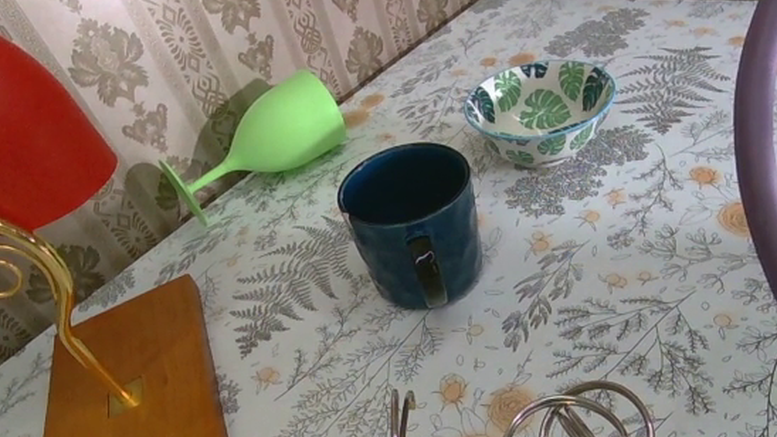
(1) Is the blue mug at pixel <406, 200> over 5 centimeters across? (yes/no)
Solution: Yes.
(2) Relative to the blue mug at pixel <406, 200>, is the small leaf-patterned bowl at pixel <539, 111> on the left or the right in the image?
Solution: right
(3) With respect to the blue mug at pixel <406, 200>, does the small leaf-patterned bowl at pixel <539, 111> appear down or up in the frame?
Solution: up
